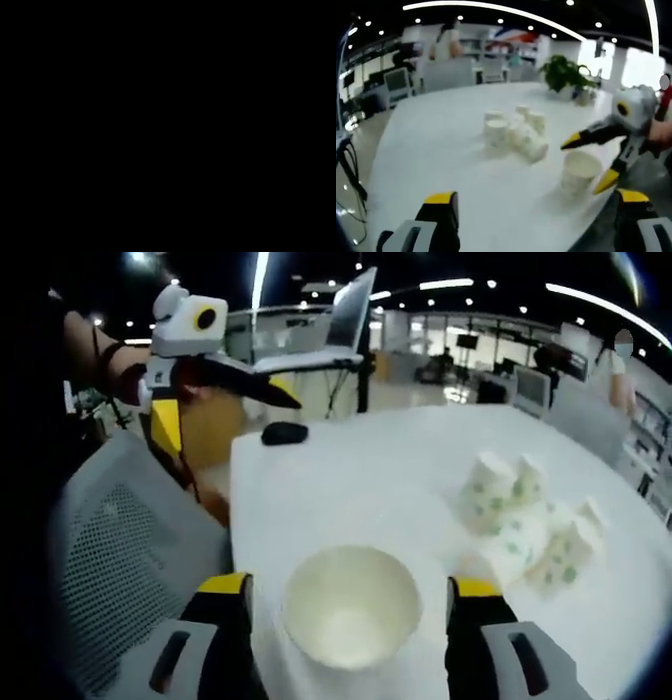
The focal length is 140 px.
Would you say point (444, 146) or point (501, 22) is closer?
point (444, 146)

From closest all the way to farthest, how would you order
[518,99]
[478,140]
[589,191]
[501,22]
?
[589,191] → [478,140] → [518,99] → [501,22]

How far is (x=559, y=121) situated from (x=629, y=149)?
40.3cm

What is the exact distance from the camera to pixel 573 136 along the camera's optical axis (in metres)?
0.256

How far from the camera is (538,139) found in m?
0.332

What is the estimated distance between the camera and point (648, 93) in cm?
12.1

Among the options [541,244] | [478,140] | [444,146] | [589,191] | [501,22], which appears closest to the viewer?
[541,244]

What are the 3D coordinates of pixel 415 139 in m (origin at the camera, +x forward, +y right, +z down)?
(0.414, -0.309, 0.039)

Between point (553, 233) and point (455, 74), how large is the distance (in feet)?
3.978

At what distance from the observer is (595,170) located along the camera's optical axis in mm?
188

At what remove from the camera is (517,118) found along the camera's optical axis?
41.6 centimetres

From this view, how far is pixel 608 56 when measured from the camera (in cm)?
368.0

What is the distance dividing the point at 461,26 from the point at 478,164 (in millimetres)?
5340

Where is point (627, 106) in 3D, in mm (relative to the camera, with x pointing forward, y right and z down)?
(152, 187, -35)

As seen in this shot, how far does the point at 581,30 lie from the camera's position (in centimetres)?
366.1

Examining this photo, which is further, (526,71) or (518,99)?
(526,71)

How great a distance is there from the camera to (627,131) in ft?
0.583

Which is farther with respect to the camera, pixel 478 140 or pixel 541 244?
pixel 478 140

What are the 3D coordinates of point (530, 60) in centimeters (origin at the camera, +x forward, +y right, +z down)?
(543.6, 103.7, -284.5)

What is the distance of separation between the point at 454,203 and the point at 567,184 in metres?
0.187

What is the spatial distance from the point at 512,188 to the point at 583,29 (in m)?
5.689

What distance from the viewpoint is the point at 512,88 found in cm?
112.1

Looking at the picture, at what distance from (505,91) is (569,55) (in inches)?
217.25
